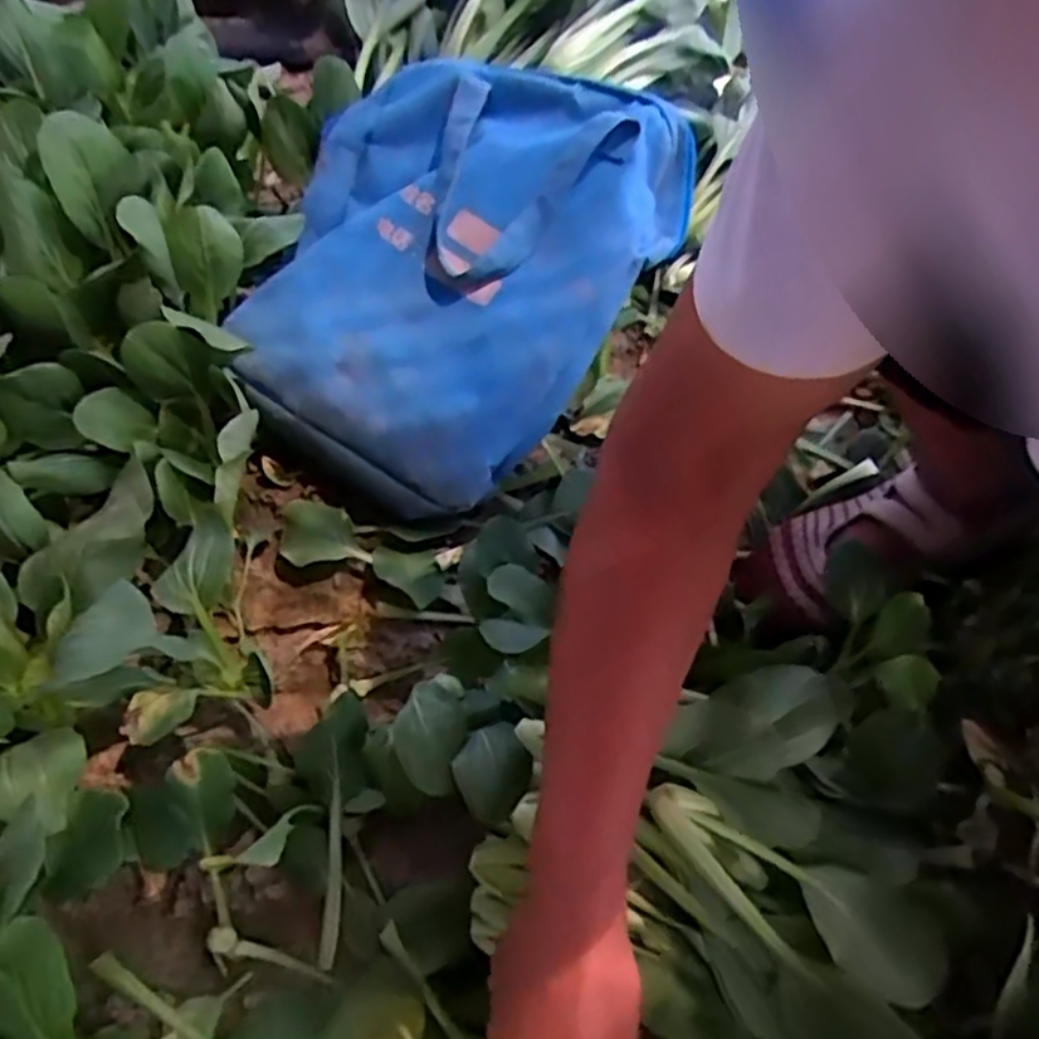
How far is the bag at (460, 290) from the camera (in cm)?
60.4
